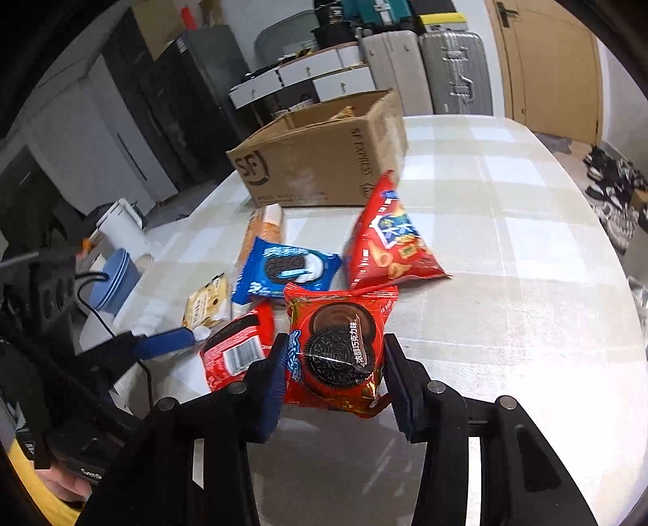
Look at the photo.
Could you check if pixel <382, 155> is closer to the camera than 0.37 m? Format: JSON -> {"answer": true}
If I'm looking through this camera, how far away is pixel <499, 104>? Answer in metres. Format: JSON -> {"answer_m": 1.319}
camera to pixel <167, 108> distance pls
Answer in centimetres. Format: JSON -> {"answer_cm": 159.5}
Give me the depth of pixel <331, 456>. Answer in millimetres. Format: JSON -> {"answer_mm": 127}
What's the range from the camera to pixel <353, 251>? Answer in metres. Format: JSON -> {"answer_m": 0.165}
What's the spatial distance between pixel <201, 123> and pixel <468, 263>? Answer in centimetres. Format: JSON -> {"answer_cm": 241.7}
